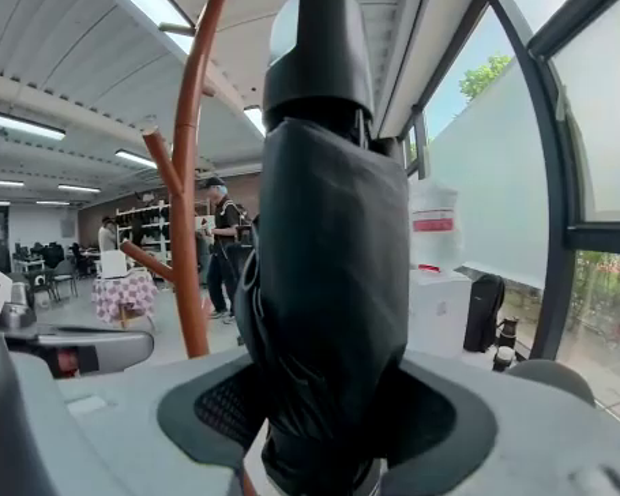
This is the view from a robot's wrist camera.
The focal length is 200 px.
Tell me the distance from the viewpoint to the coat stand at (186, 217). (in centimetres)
The depth is 24.5 cm.
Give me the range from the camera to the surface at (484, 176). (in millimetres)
Looks like 1114 mm.
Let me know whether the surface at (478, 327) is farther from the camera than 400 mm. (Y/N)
Y
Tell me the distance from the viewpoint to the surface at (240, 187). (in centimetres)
It's roughly 454.7 cm from the lens.
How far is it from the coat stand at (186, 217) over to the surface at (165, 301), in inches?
Just about 150.6 in.
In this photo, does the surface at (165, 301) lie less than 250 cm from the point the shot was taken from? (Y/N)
N
